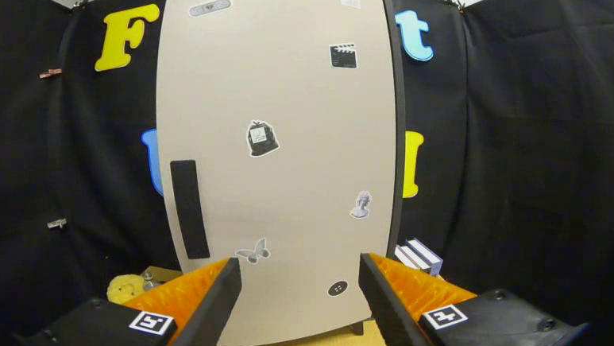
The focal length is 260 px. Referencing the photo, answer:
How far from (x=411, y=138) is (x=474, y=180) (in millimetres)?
360

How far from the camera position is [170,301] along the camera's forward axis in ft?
0.303

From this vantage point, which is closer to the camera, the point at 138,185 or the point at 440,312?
the point at 440,312

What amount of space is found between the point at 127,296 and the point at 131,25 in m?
1.069

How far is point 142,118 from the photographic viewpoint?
752 mm

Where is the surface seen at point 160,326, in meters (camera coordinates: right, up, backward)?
(-0.050, -0.064, -0.065)

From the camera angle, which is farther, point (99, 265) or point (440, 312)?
point (99, 265)

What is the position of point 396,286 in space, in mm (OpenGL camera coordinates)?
(43, -63, -109)

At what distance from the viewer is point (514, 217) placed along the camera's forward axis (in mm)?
750

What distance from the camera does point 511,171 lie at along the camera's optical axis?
764 mm

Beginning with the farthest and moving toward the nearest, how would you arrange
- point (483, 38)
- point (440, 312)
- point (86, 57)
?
point (483, 38) → point (86, 57) → point (440, 312)

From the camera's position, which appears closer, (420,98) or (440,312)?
(440,312)

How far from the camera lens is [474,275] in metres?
0.901

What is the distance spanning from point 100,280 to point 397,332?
4.051ft

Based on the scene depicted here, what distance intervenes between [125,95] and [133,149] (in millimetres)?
231

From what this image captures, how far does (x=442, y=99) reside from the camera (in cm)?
90.5

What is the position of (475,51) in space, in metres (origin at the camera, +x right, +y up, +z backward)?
(0.733, 0.569, -0.824)

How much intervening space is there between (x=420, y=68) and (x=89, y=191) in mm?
1417

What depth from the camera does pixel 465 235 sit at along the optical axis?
97.6cm

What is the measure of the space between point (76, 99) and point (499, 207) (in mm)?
1714

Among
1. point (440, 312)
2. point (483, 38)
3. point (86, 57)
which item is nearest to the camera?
point (440, 312)

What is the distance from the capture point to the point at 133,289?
561 millimetres

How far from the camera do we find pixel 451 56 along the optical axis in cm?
86.7
